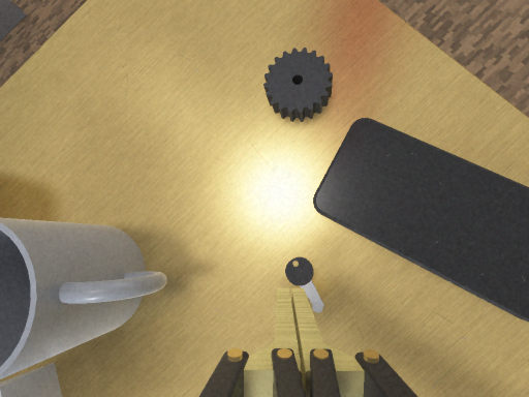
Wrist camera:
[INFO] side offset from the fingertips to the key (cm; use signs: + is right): 1.3
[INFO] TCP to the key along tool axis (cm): 5.5
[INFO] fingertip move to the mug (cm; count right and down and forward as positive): (-11.3, -0.7, -0.2)
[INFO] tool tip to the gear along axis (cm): 7.4
